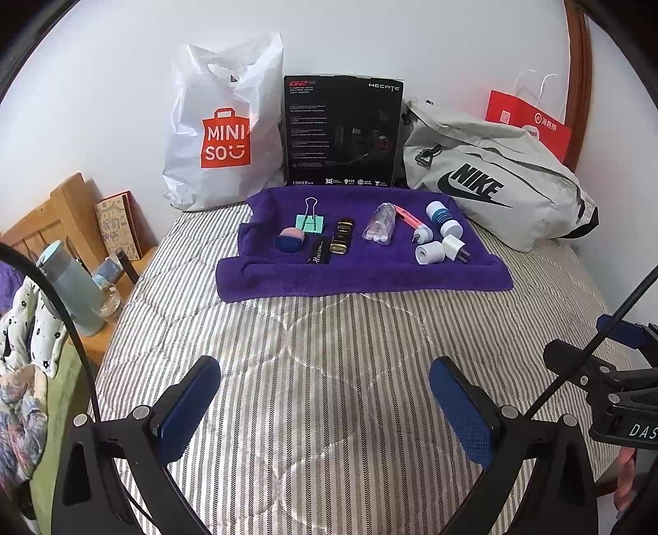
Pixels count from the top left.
1. What is the distance between the camera and the spot at pixel (428, 143)?
The depth is 399 millimeters.
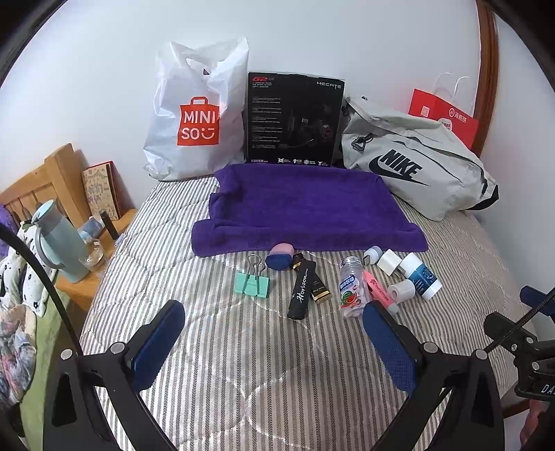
2. What is the distance between the camera and the spot at pixel (302, 132)?
The depth is 440 millimeters.
